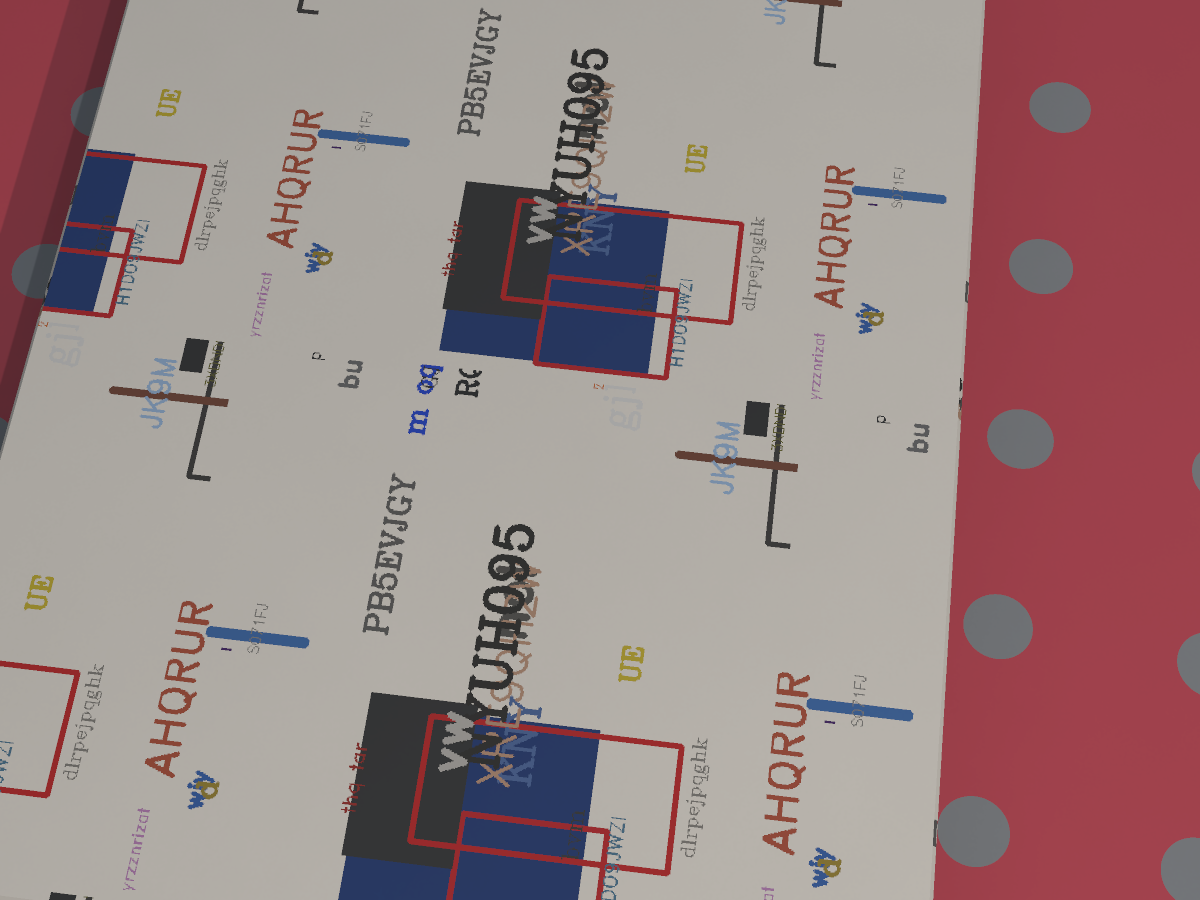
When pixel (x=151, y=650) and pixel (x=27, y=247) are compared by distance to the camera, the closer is pixel (x=151, y=650).
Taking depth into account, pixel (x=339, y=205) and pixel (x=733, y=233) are 91 millimetres apart.
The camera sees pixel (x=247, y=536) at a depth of 438 millimetres.
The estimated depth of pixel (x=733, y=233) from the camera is 471 millimetres.
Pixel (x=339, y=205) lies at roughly 474 millimetres from the camera.
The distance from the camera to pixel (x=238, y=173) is 478 millimetres.
